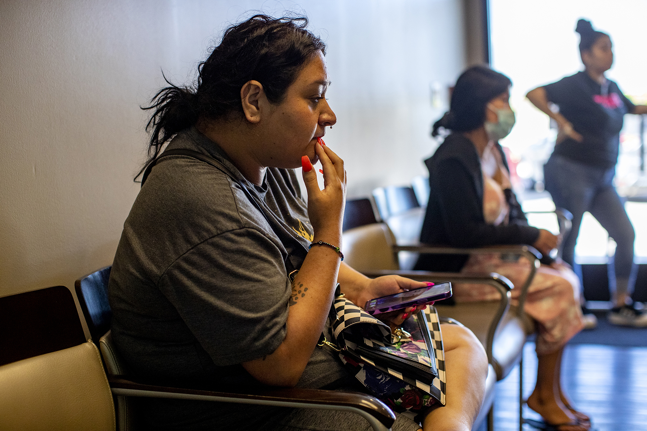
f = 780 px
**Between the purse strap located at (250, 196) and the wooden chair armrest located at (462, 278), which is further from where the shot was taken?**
The wooden chair armrest.

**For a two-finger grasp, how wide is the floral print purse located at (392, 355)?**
0.203 m.

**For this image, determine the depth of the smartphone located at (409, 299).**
1.191 m.

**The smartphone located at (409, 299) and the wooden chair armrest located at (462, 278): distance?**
0.435 m.

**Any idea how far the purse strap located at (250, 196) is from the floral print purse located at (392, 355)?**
0.305 m.

